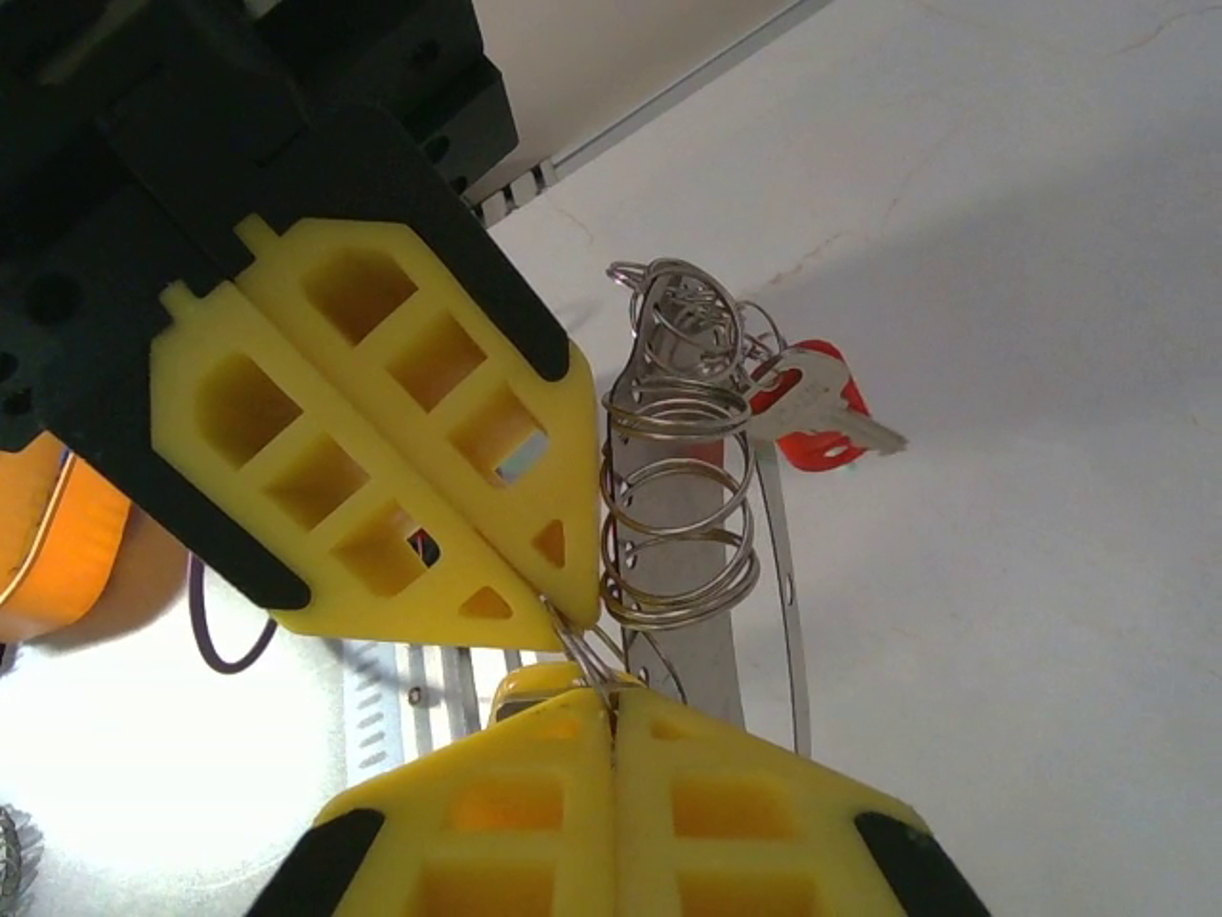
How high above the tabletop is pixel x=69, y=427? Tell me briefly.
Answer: It's 285 mm up.
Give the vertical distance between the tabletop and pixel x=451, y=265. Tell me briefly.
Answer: It's 270 mm up.
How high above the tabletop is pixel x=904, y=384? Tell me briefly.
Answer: Its height is 0 mm.
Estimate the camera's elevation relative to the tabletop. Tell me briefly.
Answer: It's 318 mm up.
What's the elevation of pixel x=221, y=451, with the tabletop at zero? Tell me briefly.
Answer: Its height is 274 mm.
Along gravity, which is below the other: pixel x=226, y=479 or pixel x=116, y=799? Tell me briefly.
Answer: It's pixel x=116, y=799.
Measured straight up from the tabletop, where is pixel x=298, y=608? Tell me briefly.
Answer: Its height is 259 mm.
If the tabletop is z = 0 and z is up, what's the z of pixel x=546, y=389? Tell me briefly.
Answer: It's 255 mm up.
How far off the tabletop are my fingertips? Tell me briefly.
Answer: The drop is 231 mm.
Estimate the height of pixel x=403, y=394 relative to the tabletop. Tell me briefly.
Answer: Its height is 265 mm.
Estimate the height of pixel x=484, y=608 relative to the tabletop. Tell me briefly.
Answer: It's 243 mm up.
